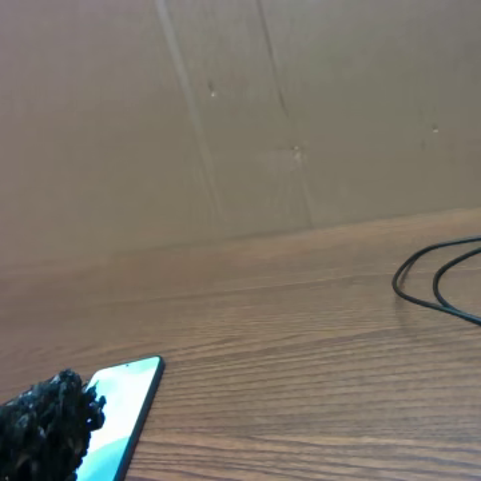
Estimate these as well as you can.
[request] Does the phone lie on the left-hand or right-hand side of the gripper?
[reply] Left, judging by the image.
